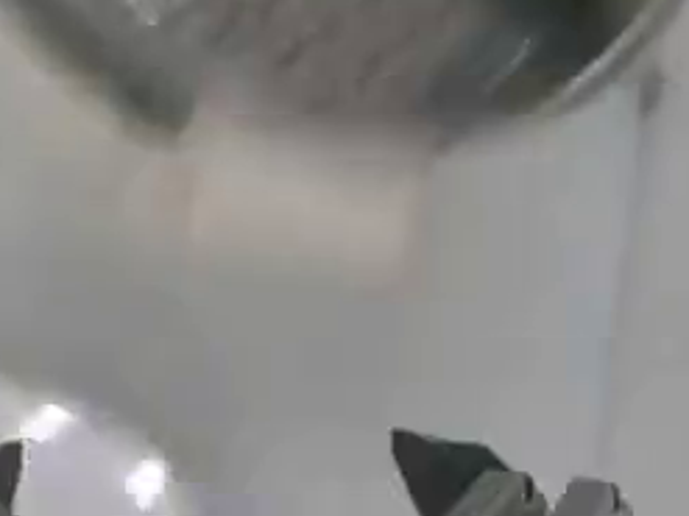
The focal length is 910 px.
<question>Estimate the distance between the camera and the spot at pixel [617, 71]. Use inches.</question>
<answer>12.9 inches.</answer>
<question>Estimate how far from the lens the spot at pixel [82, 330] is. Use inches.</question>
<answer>17.5 inches.</answer>
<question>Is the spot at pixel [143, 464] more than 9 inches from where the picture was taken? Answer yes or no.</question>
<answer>Yes.</answer>
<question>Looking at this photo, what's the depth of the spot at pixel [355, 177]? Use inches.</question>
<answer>11.7 inches.</answer>
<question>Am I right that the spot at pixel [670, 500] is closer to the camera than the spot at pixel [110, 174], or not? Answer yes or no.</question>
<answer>No.</answer>
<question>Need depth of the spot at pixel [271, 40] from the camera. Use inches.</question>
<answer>13.7 inches.</answer>
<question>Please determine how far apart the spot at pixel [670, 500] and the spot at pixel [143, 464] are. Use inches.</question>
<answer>12.9 inches.</answer>
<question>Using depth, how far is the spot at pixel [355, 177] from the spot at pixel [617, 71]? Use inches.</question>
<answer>3.9 inches.</answer>
